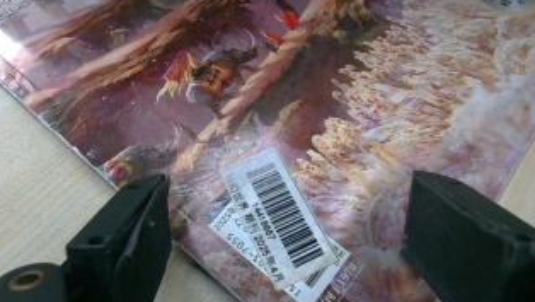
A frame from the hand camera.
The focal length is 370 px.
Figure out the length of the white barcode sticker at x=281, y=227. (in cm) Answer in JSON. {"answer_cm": 4.0}
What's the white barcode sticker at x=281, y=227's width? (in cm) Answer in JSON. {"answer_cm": 1.9}
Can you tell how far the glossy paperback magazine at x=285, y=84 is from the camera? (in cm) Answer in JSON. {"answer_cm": 13.1}
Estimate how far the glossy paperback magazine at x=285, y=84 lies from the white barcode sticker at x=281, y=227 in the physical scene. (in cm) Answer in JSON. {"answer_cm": 5.3}
